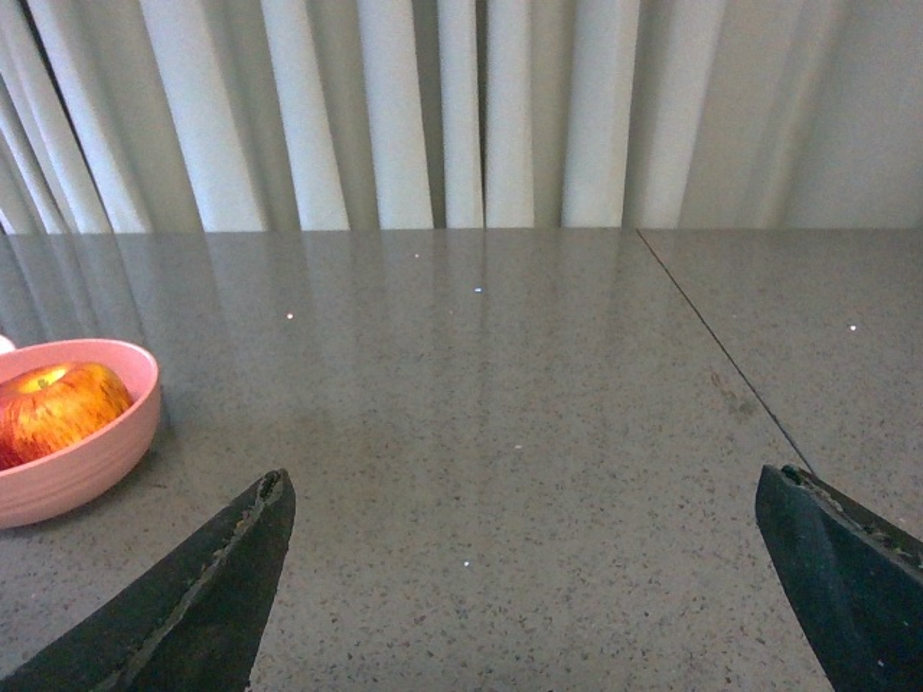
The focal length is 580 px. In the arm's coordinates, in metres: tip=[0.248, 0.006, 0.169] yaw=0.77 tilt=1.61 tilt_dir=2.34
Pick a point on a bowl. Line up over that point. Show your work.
Bowl: pixel (87, 447)
Spot straight below the gripper: below the picture
Gap right in the picture ≈ -0.197 m
Gap up in the picture ≈ 0.148 m
Picture right, in the arm's axes = (cos(yaw), sin(yaw)) = (cos(0.77), sin(0.77)) = (0.718, 0.696)
Picture up, in the arm's axes = (-sin(yaw), cos(yaw)) = (-0.696, 0.718)
Move = gap right * picture right + gap up * picture up = -0.197 * (0.718, 0.696) + 0.148 * (-0.696, 0.718) = (-0.244, -0.031) m
Target = tip + move = (0.248, 0.006) + (-0.244, -0.031) = (0.004, -0.025) m
Distance to move = sqrt((-0.244)^2 + (-0.031)^2) = 0.246 m
Lined up to begin with (within 0.02 m)? 0.246 >= 0.02, so no
